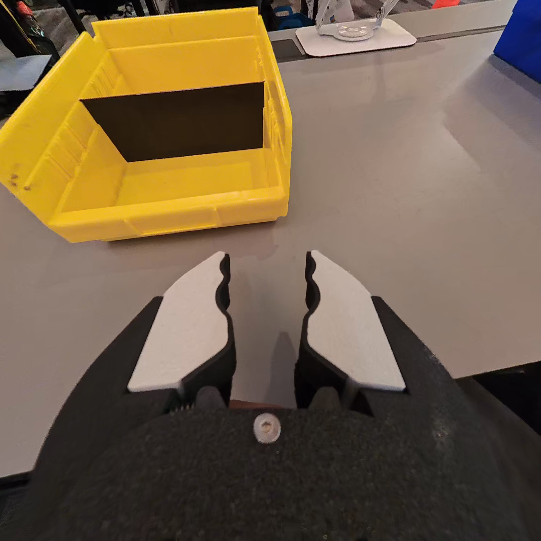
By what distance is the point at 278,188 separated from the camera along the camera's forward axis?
0.637ft

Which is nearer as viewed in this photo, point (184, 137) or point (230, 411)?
point (230, 411)

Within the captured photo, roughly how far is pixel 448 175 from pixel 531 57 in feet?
1.05

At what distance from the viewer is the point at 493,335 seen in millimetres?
178

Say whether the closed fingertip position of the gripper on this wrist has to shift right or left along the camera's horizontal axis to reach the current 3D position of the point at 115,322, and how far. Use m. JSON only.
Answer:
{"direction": "left", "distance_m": 0.135}

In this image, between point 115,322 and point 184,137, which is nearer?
point 115,322

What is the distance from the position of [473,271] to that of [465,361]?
0.09m

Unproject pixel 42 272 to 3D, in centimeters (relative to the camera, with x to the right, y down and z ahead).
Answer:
(-23.1, 0.2, 23.0)

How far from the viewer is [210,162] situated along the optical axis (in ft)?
0.97

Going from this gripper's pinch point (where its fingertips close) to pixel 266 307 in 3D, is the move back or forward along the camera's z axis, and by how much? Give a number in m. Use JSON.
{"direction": "forward", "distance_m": 0.056}

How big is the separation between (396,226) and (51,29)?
16.054ft

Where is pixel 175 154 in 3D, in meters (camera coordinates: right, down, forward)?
(-0.125, -0.153, 0.299)

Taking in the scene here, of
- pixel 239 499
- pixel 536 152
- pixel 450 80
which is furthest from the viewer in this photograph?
pixel 450 80

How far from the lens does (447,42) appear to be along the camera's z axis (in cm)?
45.2

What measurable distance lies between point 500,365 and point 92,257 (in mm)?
371

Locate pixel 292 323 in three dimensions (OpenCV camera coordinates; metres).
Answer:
(0.018, 0.044, 0.191)

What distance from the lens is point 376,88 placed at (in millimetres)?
379

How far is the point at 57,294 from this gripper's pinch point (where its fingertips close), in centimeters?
21.8

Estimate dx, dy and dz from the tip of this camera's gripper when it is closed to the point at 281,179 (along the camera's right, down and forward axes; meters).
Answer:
(0.011, -0.069, 0.053)

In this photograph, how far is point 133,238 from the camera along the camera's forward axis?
24.5 centimetres

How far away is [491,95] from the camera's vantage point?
1.145ft

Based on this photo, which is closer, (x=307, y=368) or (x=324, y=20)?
(x=307, y=368)

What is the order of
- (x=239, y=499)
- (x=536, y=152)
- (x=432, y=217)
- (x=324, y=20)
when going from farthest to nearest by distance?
(x=324, y=20)
(x=536, y=152)
(x=432, y=217)
(x=239, y=499)

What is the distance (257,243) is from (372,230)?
0.12 metres

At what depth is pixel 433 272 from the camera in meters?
0.21

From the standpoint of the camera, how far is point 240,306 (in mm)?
201

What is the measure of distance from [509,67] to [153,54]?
578 millimetres
